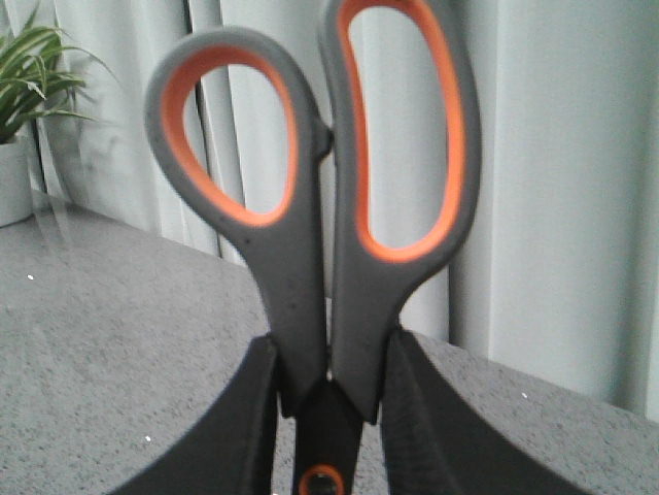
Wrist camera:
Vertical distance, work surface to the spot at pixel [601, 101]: 207 millimetres.
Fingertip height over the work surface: 171 millimetres.
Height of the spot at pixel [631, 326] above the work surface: 50 millimetres.
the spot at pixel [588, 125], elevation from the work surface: 193 millimetres.
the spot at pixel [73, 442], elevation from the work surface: 0 millimetres.
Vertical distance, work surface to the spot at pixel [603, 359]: 24 millimetres.
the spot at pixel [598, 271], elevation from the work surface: 92 millimetres.
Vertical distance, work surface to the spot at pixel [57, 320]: 0 millimetres.
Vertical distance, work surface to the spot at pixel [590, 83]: 219 millimetres.
